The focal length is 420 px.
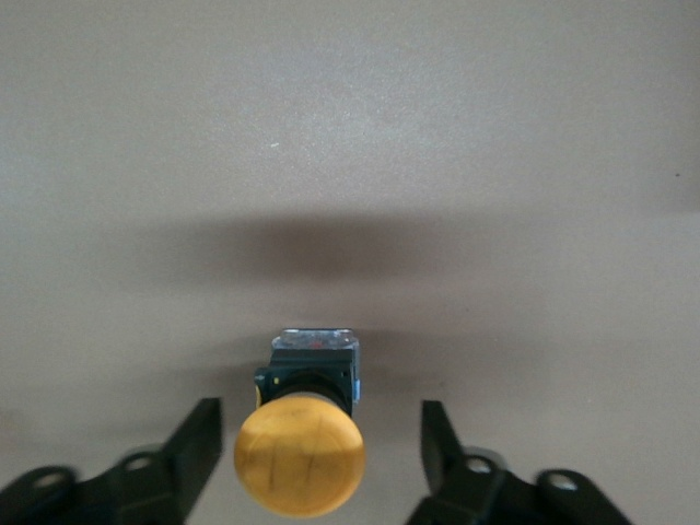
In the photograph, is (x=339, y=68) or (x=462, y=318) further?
(x=462, y=318)

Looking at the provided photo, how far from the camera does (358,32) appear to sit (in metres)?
0.174

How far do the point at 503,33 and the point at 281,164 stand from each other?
0.354 ft

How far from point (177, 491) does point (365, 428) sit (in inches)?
4.49

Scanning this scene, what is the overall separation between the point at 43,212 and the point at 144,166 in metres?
0.050

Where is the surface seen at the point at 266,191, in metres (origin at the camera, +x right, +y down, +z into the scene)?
(-0.038, -0.032, 0.185)

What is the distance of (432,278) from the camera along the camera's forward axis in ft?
0.634

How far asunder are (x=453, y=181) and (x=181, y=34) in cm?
12.9

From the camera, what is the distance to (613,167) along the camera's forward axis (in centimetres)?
18.6

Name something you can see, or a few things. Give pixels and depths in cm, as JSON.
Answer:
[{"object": "yellow button", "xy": [303, 445], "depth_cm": 12.2}]

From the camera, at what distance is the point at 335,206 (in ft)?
0.611

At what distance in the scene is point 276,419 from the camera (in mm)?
122

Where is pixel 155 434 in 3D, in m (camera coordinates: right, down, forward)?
(-0.096, 0.083, 0.205)

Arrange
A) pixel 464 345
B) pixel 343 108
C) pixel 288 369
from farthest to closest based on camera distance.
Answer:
pixel 464 345, pixel 343 108, pixel 288 369

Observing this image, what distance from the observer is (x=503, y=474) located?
10.8 cm

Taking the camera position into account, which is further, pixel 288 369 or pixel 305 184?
pixel 305 184

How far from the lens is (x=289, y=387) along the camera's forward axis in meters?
0.141

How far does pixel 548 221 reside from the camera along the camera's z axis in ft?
0.621
